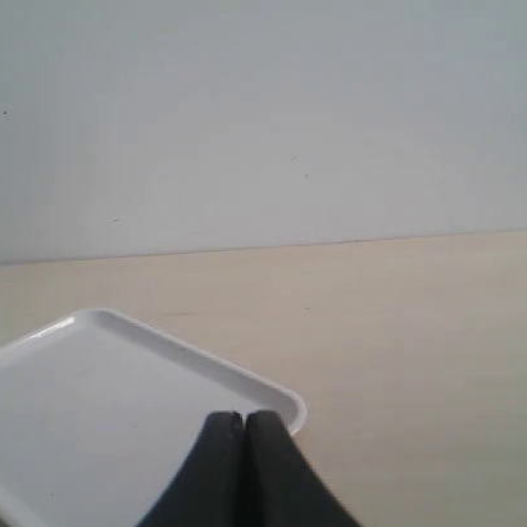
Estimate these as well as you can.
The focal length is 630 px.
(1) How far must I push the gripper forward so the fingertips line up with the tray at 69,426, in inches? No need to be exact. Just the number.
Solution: 11
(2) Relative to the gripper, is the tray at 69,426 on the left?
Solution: yes
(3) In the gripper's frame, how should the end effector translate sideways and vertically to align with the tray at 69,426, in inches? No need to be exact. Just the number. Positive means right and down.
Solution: [-5, 7]
